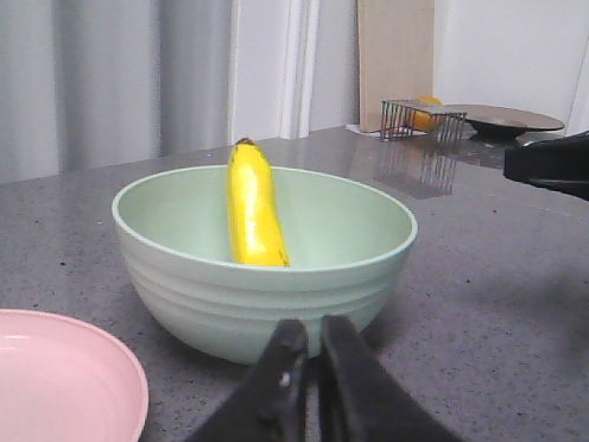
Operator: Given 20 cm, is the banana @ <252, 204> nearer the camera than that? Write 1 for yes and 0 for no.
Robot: 0
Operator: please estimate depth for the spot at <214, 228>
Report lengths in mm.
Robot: 473
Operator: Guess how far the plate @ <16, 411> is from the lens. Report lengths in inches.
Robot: 12.3
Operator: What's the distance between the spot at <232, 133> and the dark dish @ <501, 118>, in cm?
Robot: 59.2
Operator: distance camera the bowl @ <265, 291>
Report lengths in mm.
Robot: 298
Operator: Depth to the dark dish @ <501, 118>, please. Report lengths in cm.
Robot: 119.7
